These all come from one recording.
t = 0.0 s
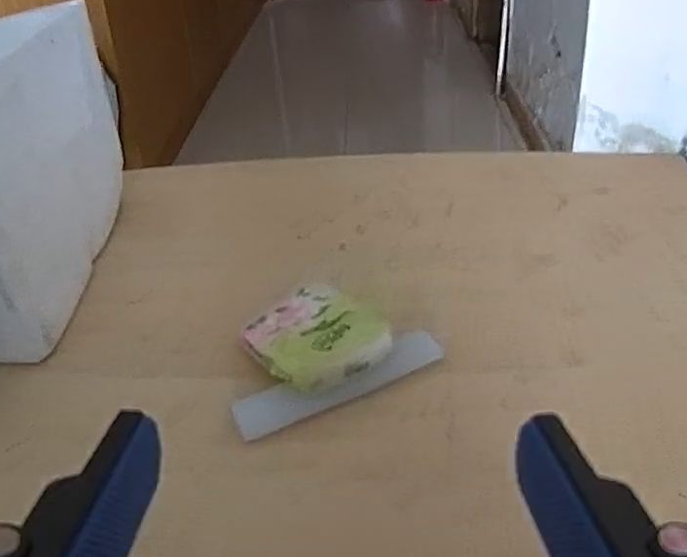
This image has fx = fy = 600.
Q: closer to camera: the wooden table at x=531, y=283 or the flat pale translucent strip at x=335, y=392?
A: the flat pale translucent strip
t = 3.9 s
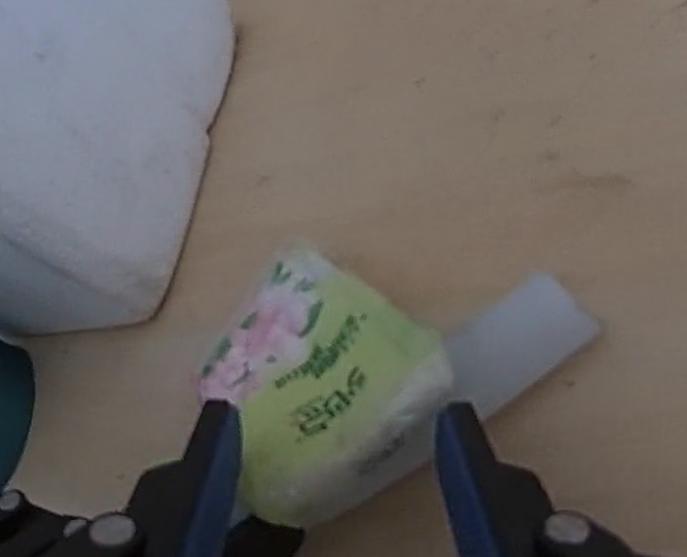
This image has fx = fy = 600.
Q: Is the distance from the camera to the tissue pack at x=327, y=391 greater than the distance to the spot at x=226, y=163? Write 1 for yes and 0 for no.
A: 0
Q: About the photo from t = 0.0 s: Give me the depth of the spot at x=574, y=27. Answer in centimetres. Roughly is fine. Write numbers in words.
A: one hundred thirty-nine centimetres
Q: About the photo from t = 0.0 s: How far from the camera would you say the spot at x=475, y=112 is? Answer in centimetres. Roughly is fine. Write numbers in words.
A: two hundred eighteen centimetres
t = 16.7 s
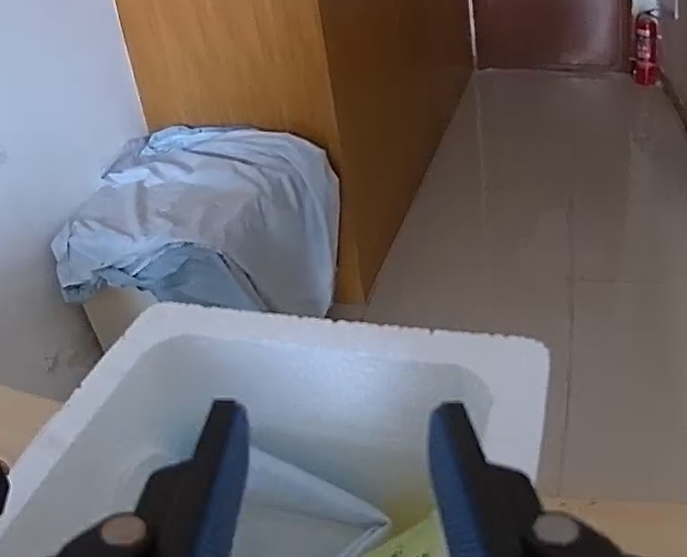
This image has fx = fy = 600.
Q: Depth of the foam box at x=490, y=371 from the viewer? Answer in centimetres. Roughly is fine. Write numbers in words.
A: twenty centimetres
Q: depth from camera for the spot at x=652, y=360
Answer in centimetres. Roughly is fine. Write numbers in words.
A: one hundred thirty-seven centimetres
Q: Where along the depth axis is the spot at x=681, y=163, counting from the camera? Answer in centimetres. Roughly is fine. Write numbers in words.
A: two hundred twenty-three centimetres
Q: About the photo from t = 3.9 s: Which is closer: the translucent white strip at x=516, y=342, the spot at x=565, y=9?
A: the translucent white strip at x=516, y=342
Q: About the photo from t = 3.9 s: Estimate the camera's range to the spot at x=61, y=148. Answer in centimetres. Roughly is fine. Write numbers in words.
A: nineteen centimetres
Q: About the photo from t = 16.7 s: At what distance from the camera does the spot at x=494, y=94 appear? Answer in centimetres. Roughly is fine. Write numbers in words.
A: three hundred eighteen centimetres
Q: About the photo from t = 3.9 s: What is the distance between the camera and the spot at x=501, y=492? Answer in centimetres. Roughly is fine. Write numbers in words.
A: nine centimetres
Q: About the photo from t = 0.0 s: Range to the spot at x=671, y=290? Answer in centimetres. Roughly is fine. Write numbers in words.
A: thirty-two centimetres
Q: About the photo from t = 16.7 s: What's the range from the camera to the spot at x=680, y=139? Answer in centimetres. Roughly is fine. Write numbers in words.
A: two hundred forty-four centimetres
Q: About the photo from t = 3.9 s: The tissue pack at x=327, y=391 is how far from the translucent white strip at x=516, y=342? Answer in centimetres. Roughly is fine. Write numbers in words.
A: five centimetres
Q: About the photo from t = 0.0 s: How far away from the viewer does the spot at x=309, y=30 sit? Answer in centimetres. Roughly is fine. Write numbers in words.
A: three hundred nine centimetres
